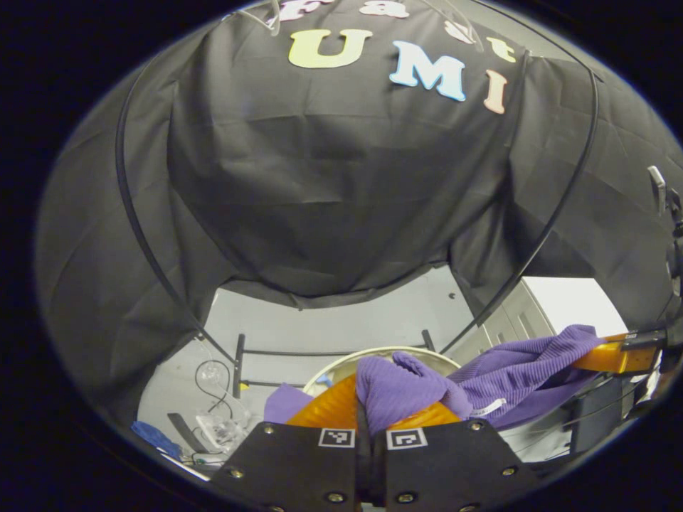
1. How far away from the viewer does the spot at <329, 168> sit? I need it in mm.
775 millimetres.
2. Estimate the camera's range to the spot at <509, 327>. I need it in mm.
526 millimetres.
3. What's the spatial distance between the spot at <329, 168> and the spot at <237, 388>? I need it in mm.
1005 millimetres.
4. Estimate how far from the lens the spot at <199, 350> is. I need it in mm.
773 millimetres.
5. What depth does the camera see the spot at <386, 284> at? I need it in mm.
1194 millimetres.
